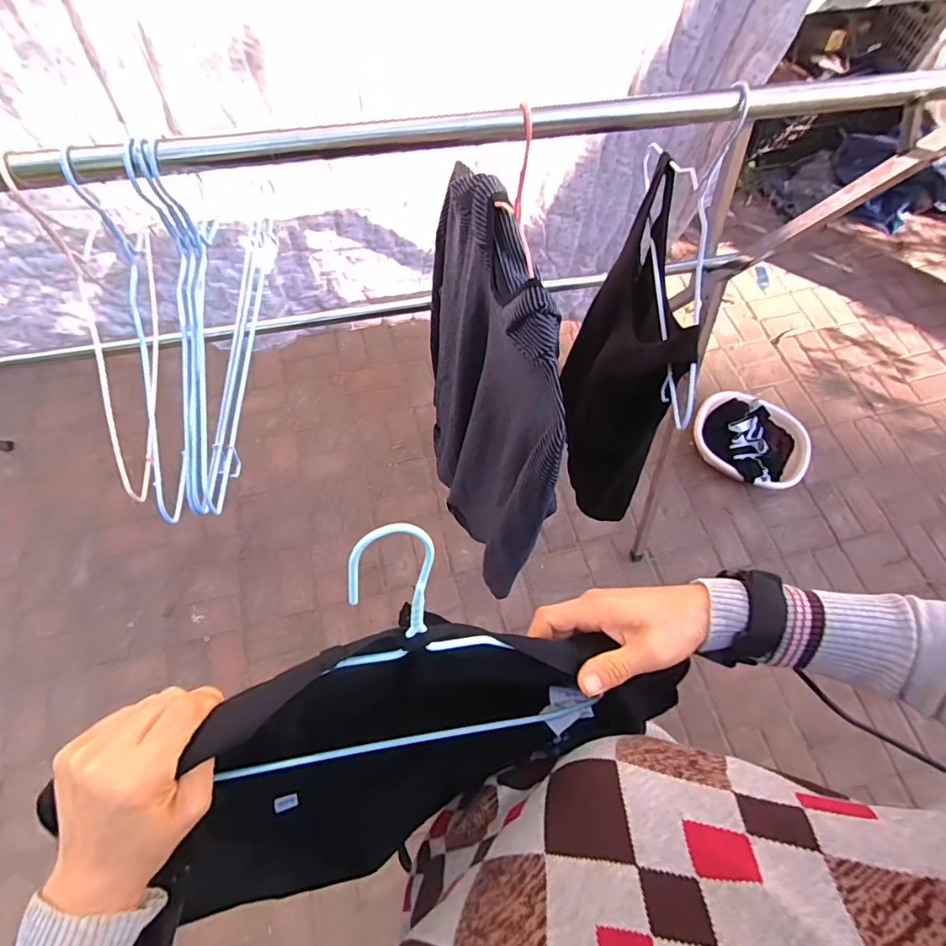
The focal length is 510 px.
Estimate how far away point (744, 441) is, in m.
1.569
